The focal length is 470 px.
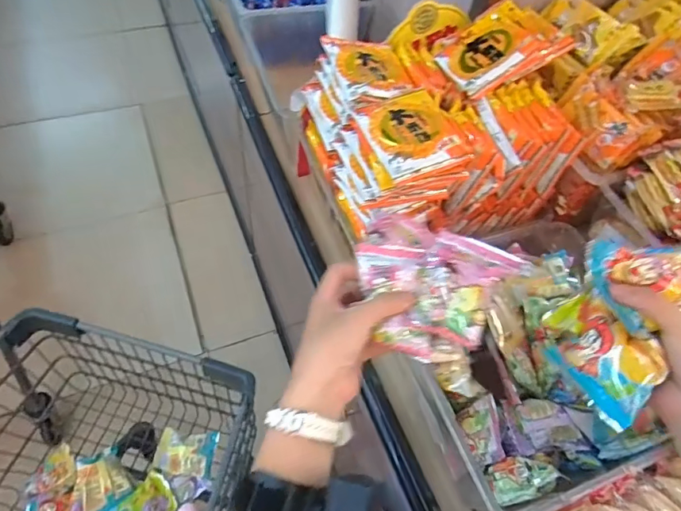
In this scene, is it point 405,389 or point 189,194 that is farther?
point 189,194

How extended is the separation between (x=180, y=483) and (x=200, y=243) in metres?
0.97

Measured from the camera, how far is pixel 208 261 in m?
1.58

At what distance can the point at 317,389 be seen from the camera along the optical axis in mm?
327

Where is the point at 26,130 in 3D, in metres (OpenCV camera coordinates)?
(-1.258, -0.501, 1.885)

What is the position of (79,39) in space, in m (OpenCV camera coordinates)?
(-1.239, -1.028, 2.235)

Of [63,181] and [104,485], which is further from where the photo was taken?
[63,181]

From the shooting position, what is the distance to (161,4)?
234.7 centimetres

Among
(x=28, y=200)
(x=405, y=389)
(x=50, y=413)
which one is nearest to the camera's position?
(x=405, y=389)

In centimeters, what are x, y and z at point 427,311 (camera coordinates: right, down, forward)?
(6.8, 4.4, 36.8)

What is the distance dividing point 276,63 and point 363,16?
214 millimetres

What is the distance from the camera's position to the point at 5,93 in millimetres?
2006

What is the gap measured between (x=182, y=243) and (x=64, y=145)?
27.70 inches

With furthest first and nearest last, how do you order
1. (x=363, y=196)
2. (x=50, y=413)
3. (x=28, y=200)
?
(x=28, y=200) → (x=50, y=413) → (x=363, y=196)

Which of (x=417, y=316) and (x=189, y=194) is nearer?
(x=417, y=316)

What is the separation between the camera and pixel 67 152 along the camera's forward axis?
5.914 ft

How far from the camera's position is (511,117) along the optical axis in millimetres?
597

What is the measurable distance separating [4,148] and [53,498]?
156.5 centimetres

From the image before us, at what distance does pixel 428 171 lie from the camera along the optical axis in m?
0.54

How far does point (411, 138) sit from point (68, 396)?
754 millimetres

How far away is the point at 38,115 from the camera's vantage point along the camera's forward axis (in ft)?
6.37

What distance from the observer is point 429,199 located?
59.4 centimetres

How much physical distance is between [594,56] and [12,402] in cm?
100.0
